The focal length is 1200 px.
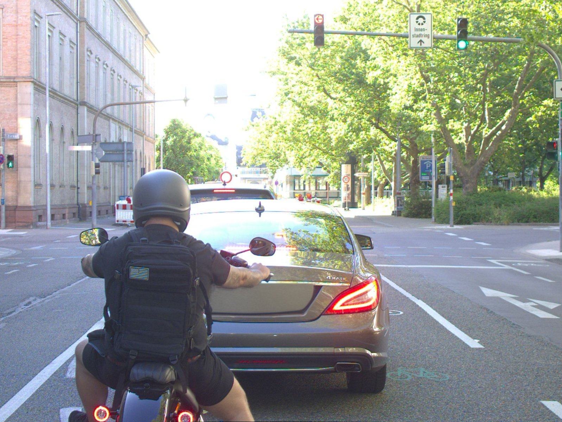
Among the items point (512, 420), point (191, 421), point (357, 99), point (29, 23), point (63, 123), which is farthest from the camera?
point (357, 99)

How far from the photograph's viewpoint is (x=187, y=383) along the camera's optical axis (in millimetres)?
4931

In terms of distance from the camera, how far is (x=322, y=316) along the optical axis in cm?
799

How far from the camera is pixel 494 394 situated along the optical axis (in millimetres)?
9110

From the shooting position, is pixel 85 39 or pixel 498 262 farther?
pixel 85 39

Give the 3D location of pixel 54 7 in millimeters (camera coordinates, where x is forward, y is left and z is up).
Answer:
(51177, 9639, 8587)

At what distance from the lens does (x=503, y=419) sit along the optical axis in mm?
8224

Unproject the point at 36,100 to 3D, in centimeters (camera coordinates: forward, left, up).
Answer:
(4814, 979, 441)

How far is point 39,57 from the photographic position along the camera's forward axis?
158 ft

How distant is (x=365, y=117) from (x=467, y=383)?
208 feet

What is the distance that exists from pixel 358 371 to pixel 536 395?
182 centimetres

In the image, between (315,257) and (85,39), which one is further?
(85,39)

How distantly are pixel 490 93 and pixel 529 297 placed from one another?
37601 millimetres

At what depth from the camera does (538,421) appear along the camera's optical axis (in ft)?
26.6

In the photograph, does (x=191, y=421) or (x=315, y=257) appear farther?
(x=315, y=257)

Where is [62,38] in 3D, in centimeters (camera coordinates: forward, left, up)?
(5366, 976, 763)

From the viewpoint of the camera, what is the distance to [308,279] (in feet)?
26.3

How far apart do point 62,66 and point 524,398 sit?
154 ft

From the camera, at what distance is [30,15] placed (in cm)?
4807

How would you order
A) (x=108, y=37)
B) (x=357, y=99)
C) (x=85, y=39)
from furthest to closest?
(x=357, y=99) > (x=108, y=37) > (x=85, y=39)

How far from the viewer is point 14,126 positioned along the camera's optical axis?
48209mm

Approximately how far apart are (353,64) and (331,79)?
5.52ft

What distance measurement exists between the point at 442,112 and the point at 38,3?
19.4 metres
